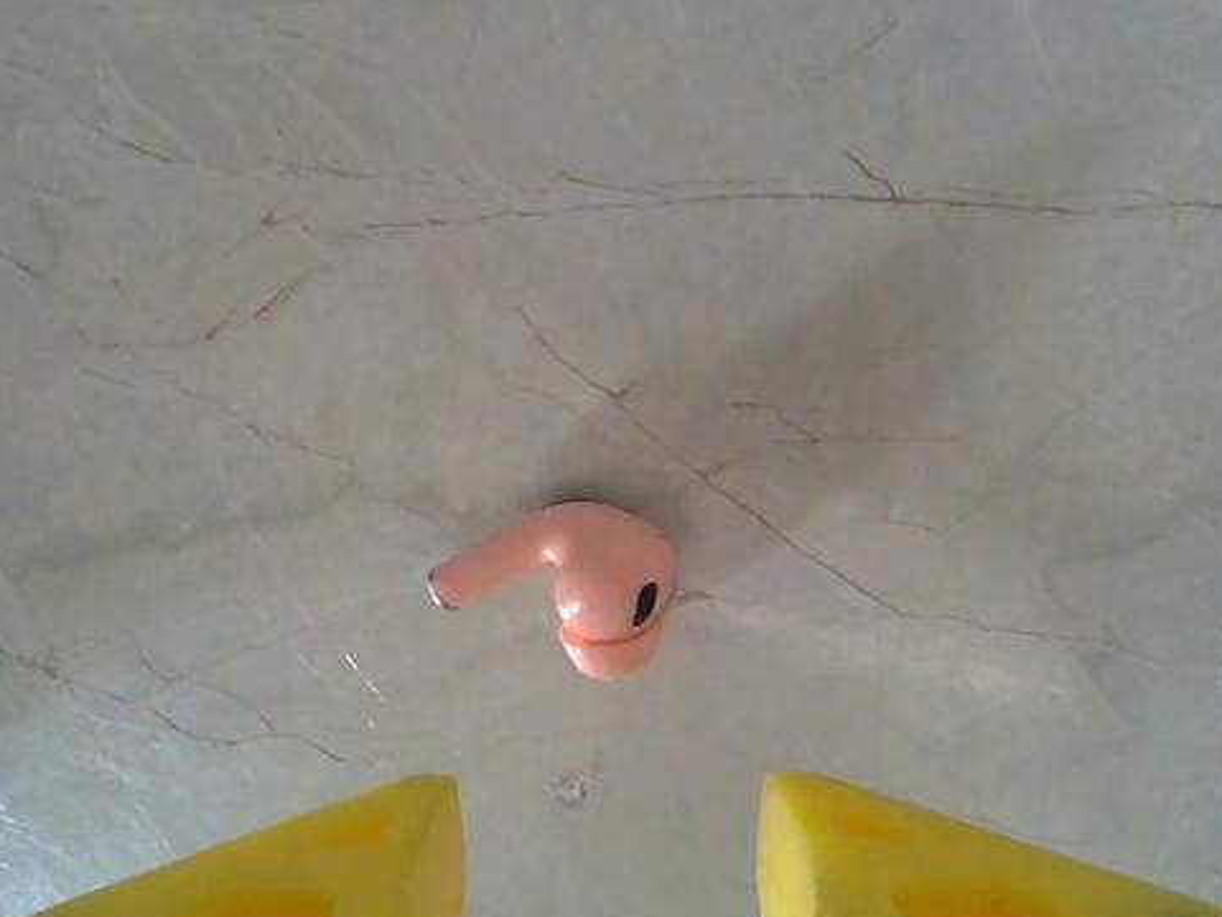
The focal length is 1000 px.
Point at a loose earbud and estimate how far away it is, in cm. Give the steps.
Pixel: (584, 579)
Opposite edges: (487, 537), (662, 619)
Apparent span = √((662 − 487)² + (619 − 537)²) = 193 px
True span ≈ 2.5 cm
Depth = focal length × true span / apparent span = 1000 × 2.5 / 193 = 13.0 cm
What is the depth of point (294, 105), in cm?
12.0
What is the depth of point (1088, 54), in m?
0.099
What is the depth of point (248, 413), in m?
0.137
